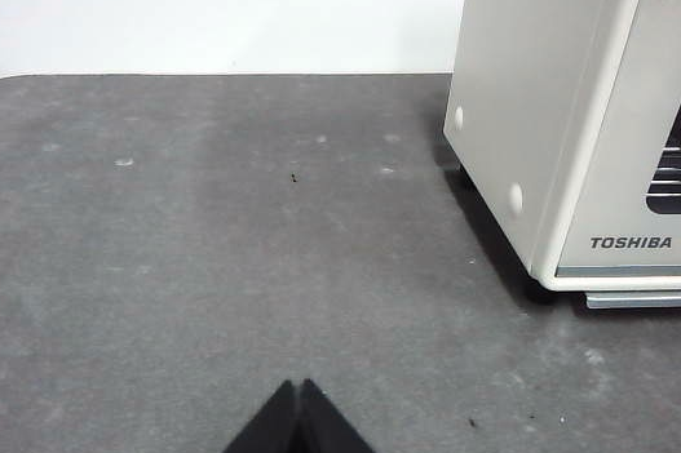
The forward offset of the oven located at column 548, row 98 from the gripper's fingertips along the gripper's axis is 7.7 in.
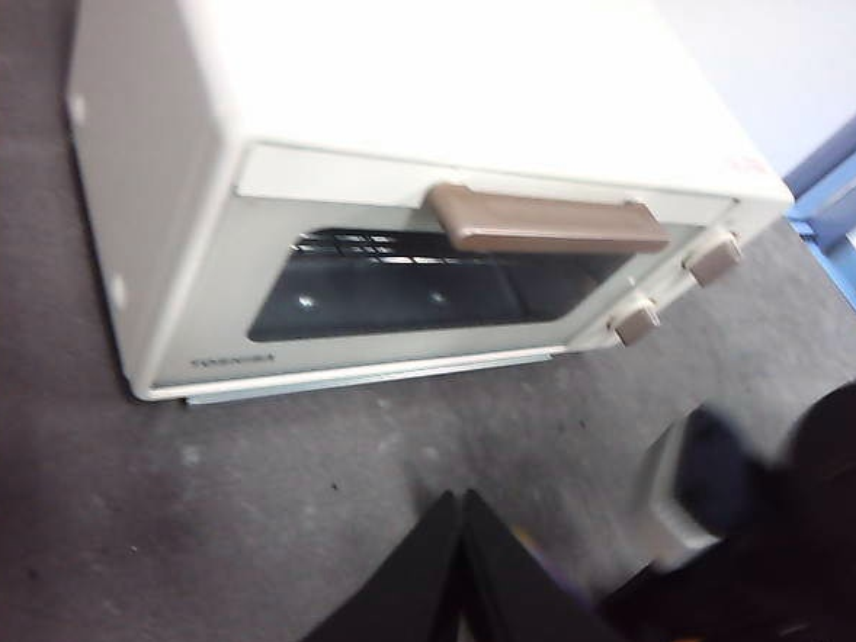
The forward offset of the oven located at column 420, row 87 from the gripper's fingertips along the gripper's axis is 7.0 in.
